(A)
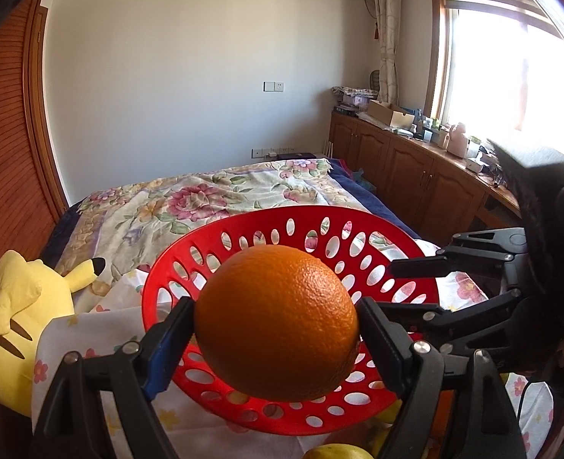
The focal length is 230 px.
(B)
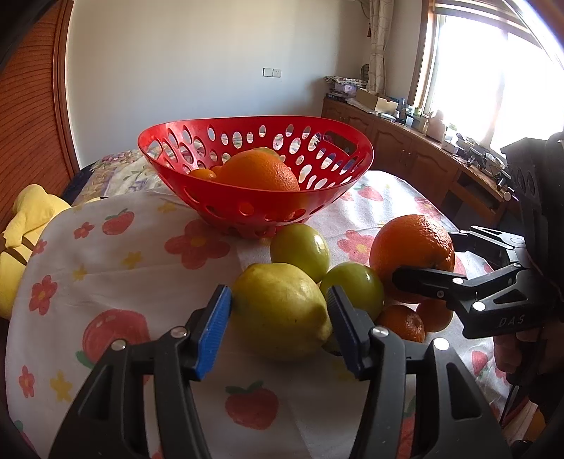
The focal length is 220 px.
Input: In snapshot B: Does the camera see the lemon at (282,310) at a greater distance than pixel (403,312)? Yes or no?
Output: No.
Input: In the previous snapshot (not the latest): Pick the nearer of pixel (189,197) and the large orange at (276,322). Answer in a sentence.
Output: The large orange at (276,322) is closer to the camera.
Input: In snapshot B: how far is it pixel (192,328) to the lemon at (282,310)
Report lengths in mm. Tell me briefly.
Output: Straight line: 49 millimeters.
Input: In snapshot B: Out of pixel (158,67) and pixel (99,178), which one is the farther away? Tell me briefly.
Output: Pixel (158,67), by depth.
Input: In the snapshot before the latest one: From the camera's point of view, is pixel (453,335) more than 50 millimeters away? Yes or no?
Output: Yes.
